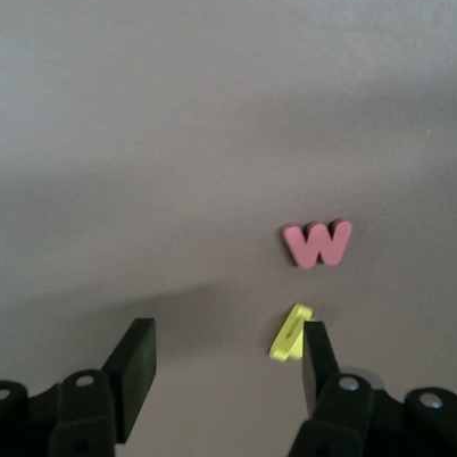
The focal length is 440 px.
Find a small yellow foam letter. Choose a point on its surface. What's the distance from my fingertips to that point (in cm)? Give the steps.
Where the fingertips would meet: at (228, 355), depth ≈ 16.4 cm
Small yellow foam letter: at (292, 332), depth ≈ 24.4 cm
Ahead = object depth − fingertip depth = 24.4 − 16.4 = 8.0 cm
Right of the fingertips ≈ 3.1 cm
Down from the fingertips ≈ 1.7 cm
Total distance = √(ahead² + right² + down²) = √(8.0² + 3.1² + 1.7²) = 8.7 cm
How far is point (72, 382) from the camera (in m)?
0.12
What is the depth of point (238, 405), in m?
0.26
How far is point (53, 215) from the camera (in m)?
0.22
